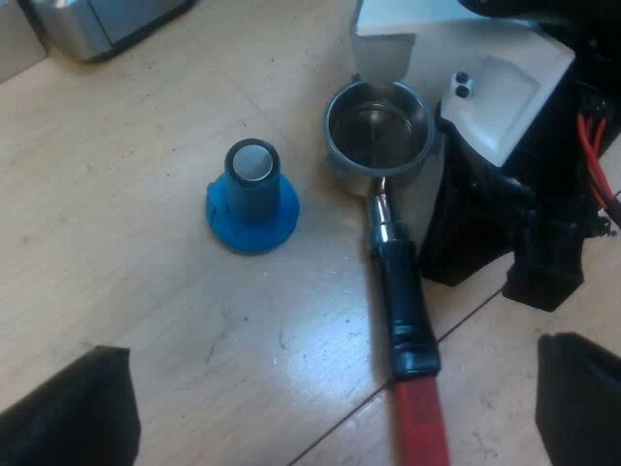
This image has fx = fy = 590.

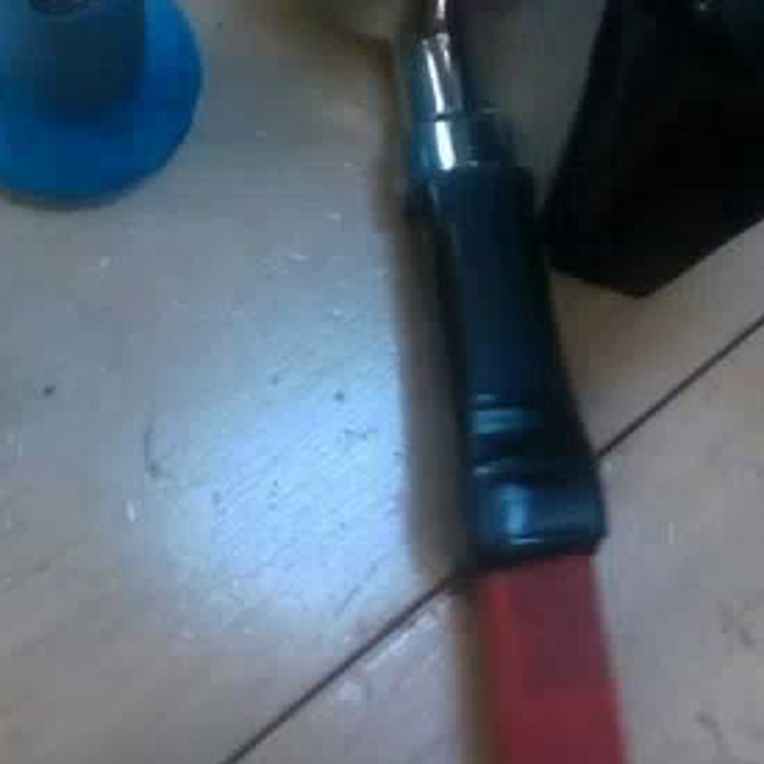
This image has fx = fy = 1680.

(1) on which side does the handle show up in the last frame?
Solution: Right.
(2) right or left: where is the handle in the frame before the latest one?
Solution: Right.
